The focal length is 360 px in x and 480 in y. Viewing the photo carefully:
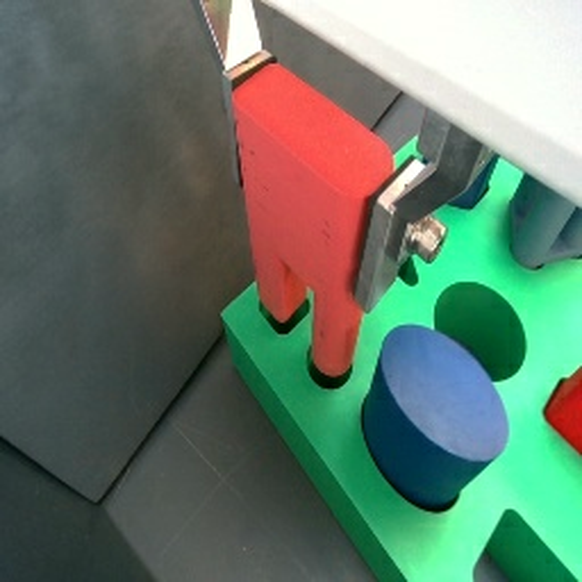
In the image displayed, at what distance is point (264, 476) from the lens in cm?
22.4

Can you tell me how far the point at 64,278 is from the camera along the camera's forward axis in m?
0.207

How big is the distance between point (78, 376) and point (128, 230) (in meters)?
0.073

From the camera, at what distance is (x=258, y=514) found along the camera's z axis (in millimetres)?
214

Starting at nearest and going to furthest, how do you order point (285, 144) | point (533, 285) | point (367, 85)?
point (285, 144)
point (533, 285)
point (367, 85)

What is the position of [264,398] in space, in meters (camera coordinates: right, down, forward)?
(-0.012, 0.050, 0.225)

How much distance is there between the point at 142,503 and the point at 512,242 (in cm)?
27.0

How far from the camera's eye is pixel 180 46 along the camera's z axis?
25.1cm

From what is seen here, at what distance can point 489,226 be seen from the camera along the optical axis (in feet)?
0.809

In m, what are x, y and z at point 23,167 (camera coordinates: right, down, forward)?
(-0.146, -0.053, 0.197)

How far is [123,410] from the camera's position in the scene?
22.5 cm

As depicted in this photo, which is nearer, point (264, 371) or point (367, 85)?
point (264, 371)

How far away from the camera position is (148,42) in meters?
0.239

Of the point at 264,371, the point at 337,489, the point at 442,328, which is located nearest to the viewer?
the point at 337,489

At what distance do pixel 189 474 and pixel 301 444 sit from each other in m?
0.078

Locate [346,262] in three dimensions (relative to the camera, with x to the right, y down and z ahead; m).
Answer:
(0.024, -0.009, 0.139)

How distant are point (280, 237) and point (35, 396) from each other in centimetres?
15.5

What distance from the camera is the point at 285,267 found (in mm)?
188

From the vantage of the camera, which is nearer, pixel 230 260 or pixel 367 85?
pixel 230 260

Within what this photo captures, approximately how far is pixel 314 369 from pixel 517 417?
0.355ft

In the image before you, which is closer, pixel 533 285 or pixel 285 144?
pixel 285 144

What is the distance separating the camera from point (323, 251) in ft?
0.466

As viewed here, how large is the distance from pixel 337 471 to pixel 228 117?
135 millimetres
